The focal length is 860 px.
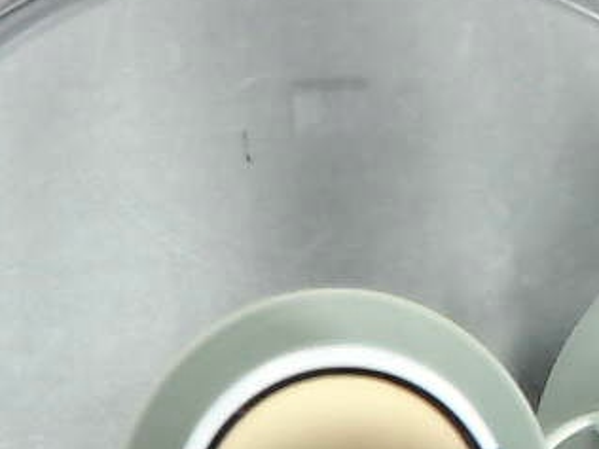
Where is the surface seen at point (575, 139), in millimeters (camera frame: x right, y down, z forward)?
(133, -41, 414)

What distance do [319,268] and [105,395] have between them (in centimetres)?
11.2

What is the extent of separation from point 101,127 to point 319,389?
33.3 cm

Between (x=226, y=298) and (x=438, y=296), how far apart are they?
0.324 ft

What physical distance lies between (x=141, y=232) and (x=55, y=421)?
0.305ft

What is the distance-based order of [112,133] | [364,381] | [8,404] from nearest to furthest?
1. [364,381]
2. [8,404]
3. [112,133]

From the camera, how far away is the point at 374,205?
1.337 ft

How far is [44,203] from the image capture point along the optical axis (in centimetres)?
40.9

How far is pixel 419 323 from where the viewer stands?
121 mm

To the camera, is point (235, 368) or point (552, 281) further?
point (552, 281)

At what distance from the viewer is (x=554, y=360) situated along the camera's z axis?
382mm

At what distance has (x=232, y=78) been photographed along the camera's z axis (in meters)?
0.423

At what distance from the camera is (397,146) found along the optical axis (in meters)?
0.414

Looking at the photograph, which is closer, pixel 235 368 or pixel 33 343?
pixel 235 368

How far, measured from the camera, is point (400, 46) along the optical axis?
1.399 ft

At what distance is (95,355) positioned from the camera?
1.288 feet

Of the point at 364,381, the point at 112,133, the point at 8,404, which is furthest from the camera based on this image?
the point at 112,133

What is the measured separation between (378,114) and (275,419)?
32.6cm

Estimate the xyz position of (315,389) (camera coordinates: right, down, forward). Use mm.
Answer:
(2, 20, 105)

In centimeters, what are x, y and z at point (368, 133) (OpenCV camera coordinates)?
(3.3, -4.4, 41.6)

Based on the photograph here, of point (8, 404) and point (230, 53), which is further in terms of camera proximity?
point (230, 53)

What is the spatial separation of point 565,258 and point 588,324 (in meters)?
0.048

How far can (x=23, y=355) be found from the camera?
39.3 cm
